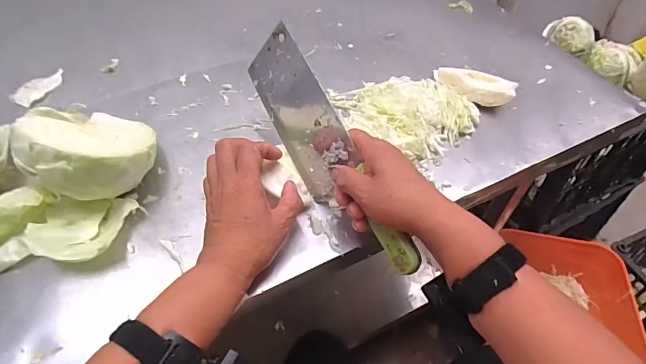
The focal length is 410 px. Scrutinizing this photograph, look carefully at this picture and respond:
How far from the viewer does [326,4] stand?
2.413 ft

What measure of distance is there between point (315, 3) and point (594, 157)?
0.67 metres

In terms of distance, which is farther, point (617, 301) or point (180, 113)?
point (617, 301)

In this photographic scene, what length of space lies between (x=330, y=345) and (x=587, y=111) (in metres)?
0.50

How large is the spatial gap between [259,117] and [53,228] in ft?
0.84

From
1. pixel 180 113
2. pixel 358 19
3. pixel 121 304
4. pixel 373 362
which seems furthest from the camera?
pixel 373 362

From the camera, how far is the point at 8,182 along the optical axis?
505 mm

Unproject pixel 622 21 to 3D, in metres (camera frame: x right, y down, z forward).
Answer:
(1.266, -0.677, 1.704)

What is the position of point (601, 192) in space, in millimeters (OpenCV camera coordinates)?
(736, 28, 1053)

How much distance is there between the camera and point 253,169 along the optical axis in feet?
1.27

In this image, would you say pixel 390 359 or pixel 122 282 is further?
pixel 390 359

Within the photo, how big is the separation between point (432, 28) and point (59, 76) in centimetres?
56.9

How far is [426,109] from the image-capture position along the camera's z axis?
19.62 inches

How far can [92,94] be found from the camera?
58.4cm

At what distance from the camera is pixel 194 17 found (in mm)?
725

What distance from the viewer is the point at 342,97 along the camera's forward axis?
0.56 meters

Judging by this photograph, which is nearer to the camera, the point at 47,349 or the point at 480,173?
the point at 47,349

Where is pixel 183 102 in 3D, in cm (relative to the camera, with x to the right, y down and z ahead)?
(-18.8, -10.7, 57.1)

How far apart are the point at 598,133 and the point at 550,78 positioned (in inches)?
4.65

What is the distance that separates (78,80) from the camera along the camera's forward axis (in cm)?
60.6

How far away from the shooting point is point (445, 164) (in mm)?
483

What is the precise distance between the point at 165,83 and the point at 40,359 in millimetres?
387

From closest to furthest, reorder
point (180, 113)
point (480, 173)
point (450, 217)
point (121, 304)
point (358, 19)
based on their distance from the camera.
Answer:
point (450, 217), point (121, 304), point (480, 173), point (180, 113), point (358, 19)
